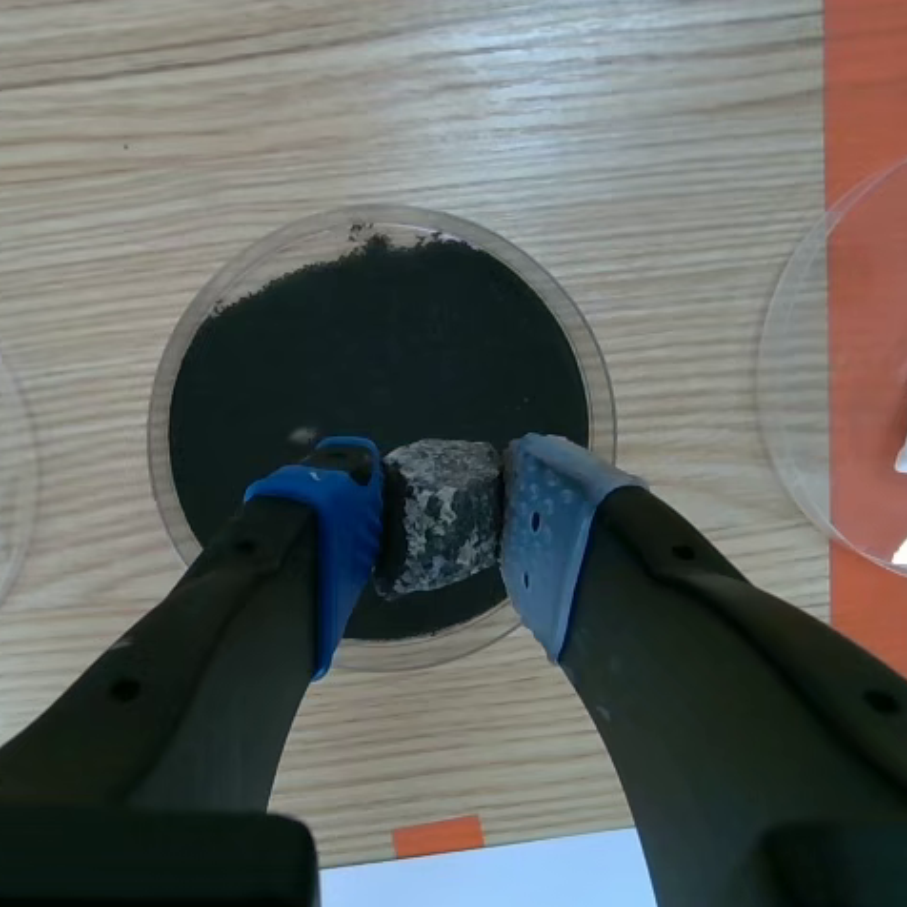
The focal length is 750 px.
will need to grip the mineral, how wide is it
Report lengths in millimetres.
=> 23
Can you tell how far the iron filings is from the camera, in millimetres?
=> 158
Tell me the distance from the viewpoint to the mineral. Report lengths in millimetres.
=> 139
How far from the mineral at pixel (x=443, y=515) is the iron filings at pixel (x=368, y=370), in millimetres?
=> 38
